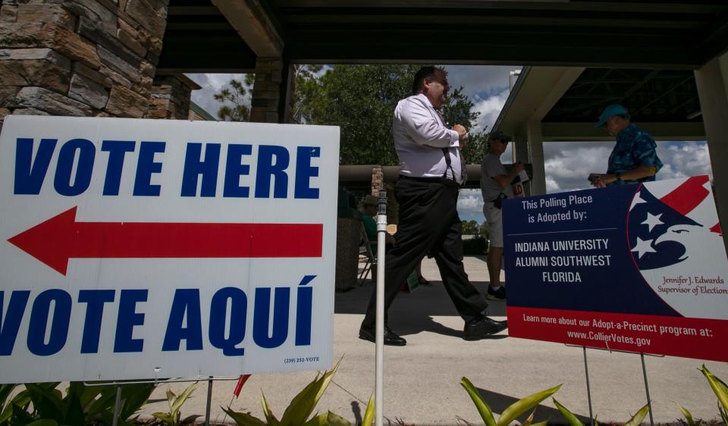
Q1. How distant is the man in white dress shirt seen at <429, 208> from the man's black trousers seen at <425, 239>?
A1. 0.18 m

Q2. Along the viewing direction, how far away is the man's black trousers?
A2. 2.28 m

Q3. How far does the point at <120, 243> lie from the point of view of this shot?
A3. 1.29 m

